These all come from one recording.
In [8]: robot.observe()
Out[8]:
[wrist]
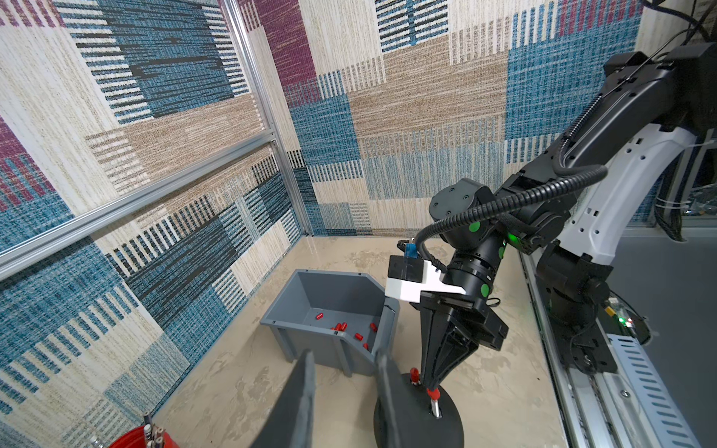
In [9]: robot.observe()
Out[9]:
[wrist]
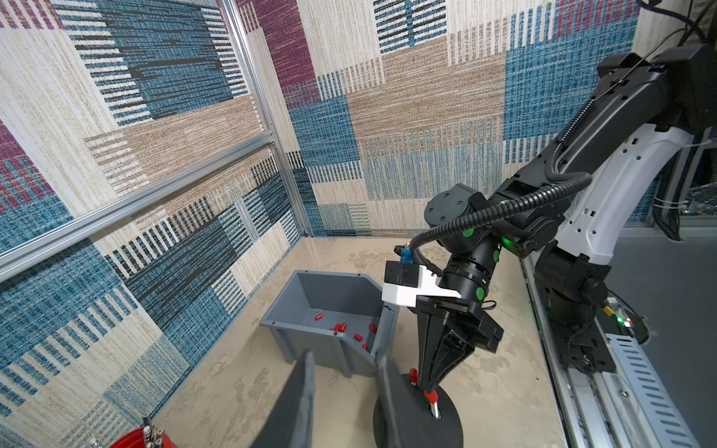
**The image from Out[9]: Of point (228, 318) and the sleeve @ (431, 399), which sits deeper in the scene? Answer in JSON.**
{"value": "point (228, 318)"}

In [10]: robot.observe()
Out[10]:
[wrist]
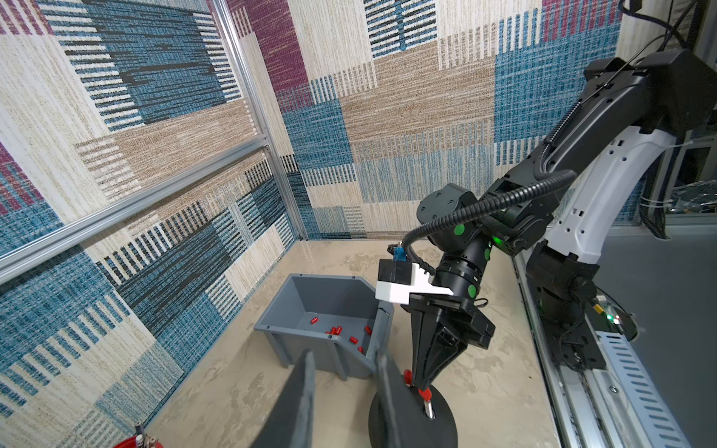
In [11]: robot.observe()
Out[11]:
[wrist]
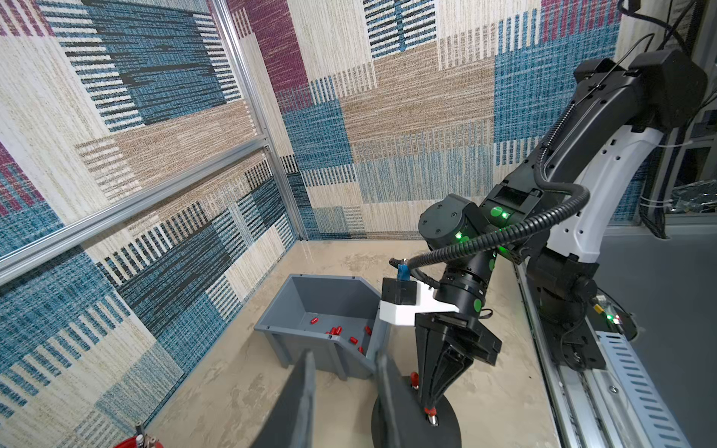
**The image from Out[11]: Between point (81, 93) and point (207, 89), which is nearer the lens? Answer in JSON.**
{"value": "point (81, 93)"}

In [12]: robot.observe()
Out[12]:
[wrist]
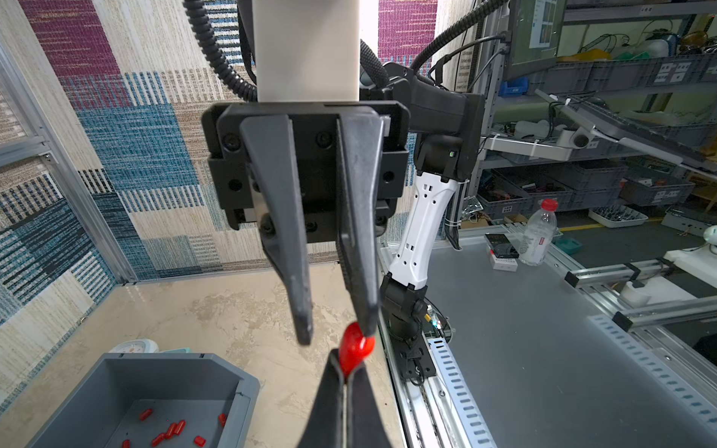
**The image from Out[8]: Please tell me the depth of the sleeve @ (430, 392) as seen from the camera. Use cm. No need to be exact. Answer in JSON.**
{"value_cm": 32}

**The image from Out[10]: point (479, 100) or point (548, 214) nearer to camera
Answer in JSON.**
{"value": "point (548, 214)"}

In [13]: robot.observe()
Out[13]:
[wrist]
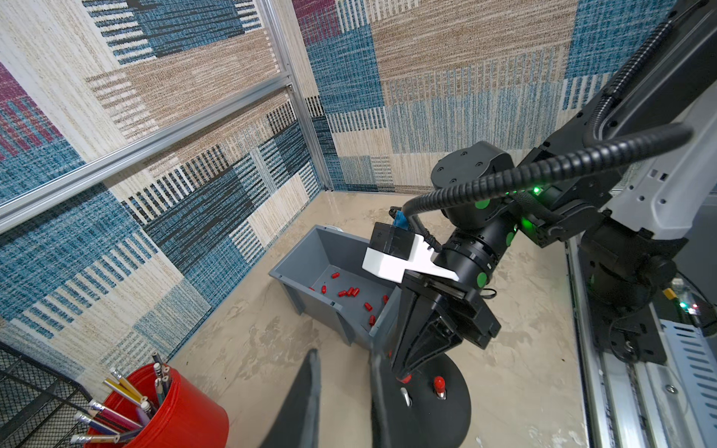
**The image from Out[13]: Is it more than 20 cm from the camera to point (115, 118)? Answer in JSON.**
{"value": true}

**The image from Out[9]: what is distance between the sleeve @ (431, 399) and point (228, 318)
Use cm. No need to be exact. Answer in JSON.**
{"value_cm": 60}

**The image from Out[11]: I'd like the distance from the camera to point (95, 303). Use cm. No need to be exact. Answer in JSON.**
{"value_cm": 46}

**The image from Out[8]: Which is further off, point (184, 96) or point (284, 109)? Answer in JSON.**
{"value": "point (284, 109)"}

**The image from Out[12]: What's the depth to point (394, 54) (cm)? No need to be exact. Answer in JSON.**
{"value_cm": 57}

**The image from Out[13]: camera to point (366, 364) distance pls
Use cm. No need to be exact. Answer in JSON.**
{"value_cm": 45}

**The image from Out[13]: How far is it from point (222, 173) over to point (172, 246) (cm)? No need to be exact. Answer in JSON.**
{"value_cm": 20}

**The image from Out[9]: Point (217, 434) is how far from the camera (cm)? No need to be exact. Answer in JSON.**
{"value_cm": 46}

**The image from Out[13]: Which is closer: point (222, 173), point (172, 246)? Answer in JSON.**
{"value": "point (172, 246)"}

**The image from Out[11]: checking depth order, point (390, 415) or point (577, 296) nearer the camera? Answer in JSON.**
{"value": "point (390, 415)"}

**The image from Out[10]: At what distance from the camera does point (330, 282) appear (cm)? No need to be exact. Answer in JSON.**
{"value_cm": 59}

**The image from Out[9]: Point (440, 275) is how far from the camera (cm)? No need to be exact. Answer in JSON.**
{"value_cm": 34}

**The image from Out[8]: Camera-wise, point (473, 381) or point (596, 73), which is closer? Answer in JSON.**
{"value": "point (473, 381)"}

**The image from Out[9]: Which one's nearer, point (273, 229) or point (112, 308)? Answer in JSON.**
{"value": "point (112, 308)"}

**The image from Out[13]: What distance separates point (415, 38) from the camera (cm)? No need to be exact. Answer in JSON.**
{"value_cm": 59}

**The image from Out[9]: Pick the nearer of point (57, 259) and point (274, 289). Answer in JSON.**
{"value": "point (57, 259)"}

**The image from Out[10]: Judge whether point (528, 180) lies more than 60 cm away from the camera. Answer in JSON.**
{"value": false}

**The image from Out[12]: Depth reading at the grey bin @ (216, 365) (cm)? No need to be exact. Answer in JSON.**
{"value_cm": 42}

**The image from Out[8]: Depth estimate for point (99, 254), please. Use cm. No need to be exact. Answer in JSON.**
{"value_cm": 45}

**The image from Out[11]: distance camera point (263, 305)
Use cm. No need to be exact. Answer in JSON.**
{"value_cm": 72}

